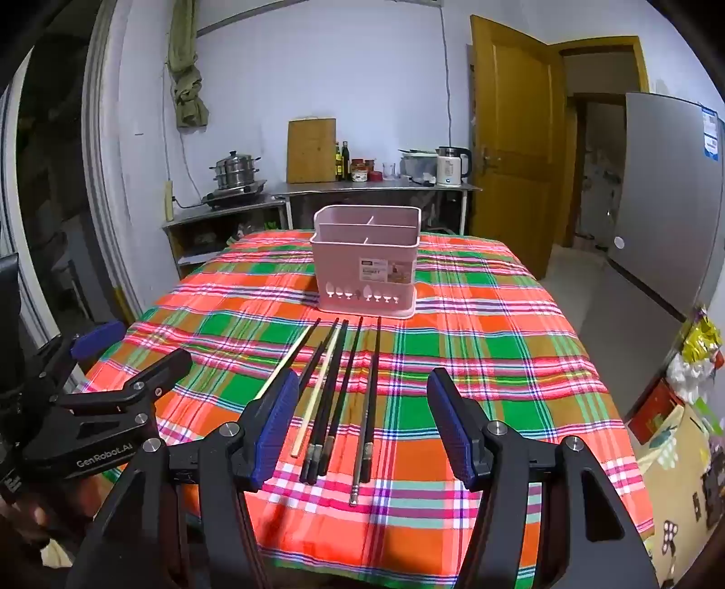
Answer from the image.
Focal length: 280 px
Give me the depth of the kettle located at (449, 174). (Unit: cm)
139.0 cm.
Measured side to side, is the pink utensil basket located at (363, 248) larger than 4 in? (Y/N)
Y.
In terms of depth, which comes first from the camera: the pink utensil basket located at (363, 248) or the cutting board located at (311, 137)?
The pink utensil basket is in front.
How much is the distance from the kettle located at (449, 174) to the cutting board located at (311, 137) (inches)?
Around 35.3 in.
